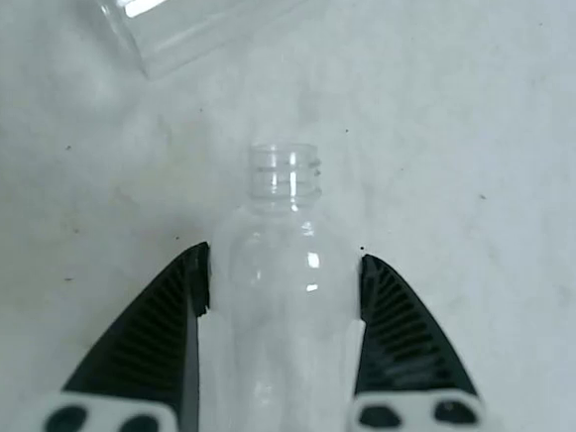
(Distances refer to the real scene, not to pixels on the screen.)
1. How far off is the point at column 407, row 331 from the point at column 174, row 21?
5.4in
2. Estimate depth: the point at column 27, row 164.
6.0in
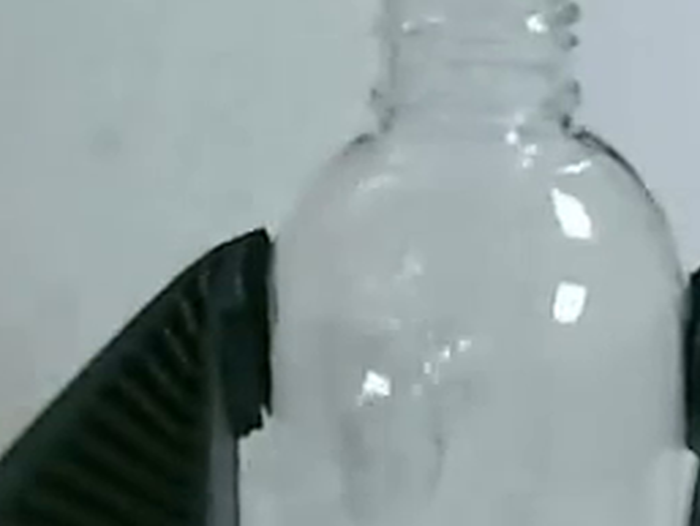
3. How far off is the point at column 178, row 140 from the point at column 113, row 28?
1.6in
4. Estimate depth: the point at column 4, row 399.
10.2in
